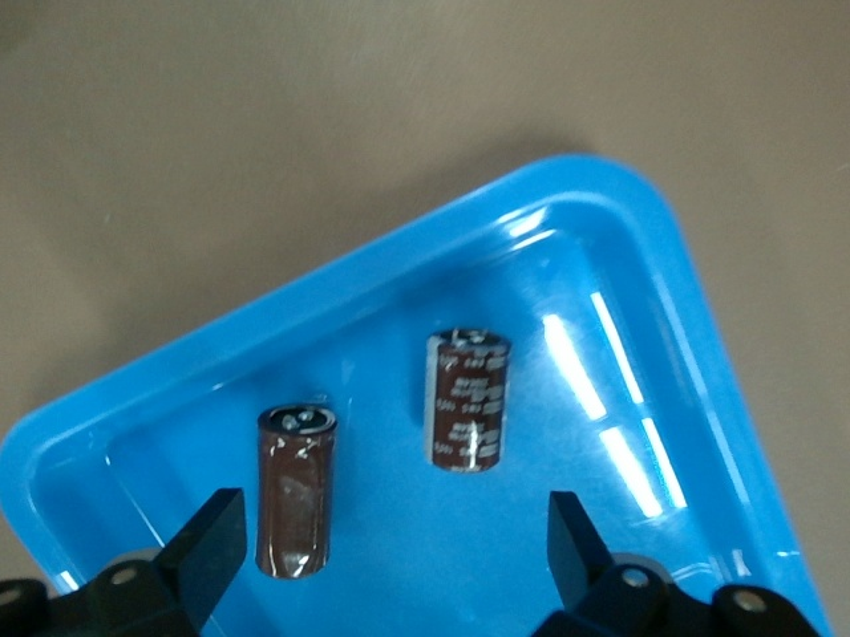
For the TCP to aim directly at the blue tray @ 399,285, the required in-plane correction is 0 cm right and 7 cm up.
